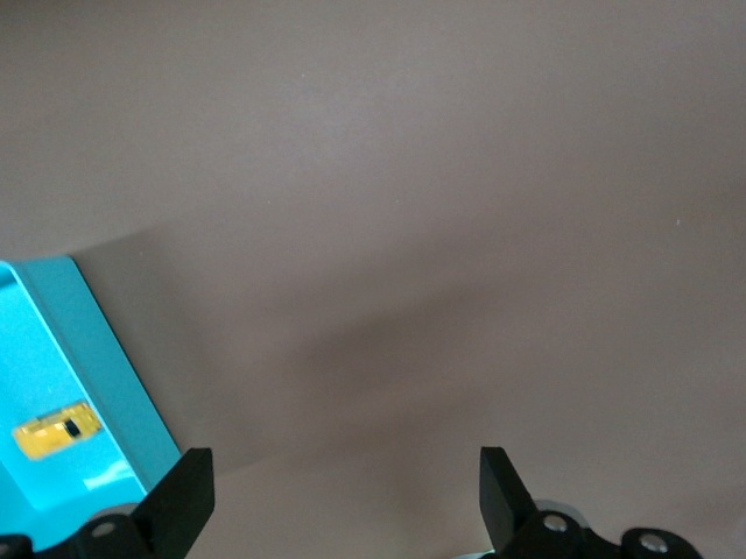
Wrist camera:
need to line the fingers up with the teal bin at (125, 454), which way, left or right?
A) left
B) right
A
How far forward is the teal bin, measured from the fingertips along where the gripper points?
A) 0.131 meters
B) 0.203 meters
C) 0.489 meters
D) 0.315 meters
D
What vertical correction in the tool frame aligns the tool tip with the teal bin?
A) down 0.153 meters
B) up 0.153 meters
A
